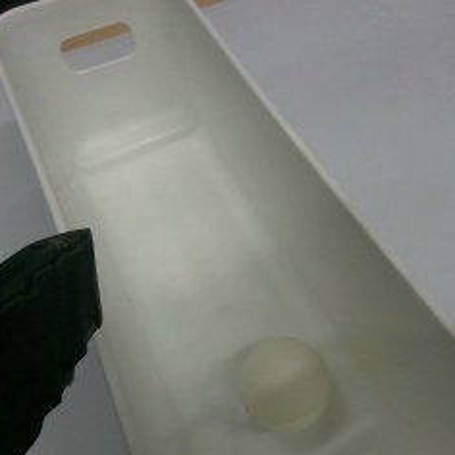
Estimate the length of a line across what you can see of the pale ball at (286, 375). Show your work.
True size ≈ 4.3 cm
Edges: (286, 338), (286, 432)
Size in the image = 432 − 338 = 94 px
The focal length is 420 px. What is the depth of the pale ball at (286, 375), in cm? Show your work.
Depth = focal length × true size ÷ size in the image = 420 × 4.3 ÷ 94 = 19.2 cm
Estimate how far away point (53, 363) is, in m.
0.07
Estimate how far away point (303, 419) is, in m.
0.20
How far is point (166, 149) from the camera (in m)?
0.28
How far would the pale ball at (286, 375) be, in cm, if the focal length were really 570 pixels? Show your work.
Depth = focal length × true size ÷ size in the image = 570 × 4.3 ÷ 94 = 26.1 cm
